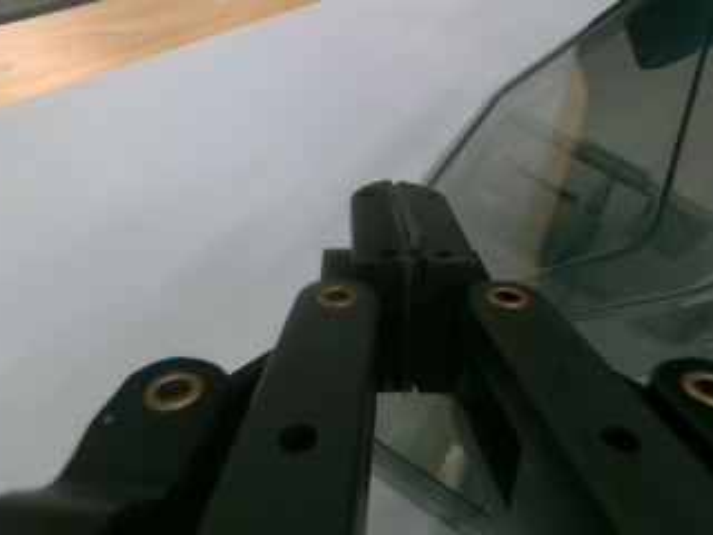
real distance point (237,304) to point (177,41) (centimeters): 23
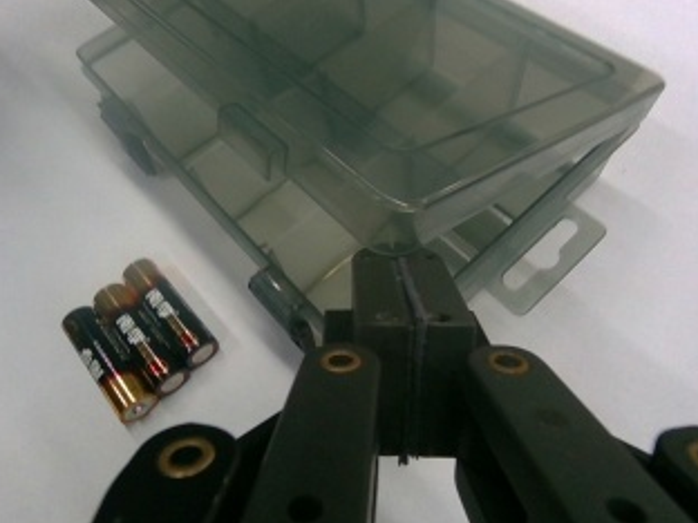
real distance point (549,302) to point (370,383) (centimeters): 13
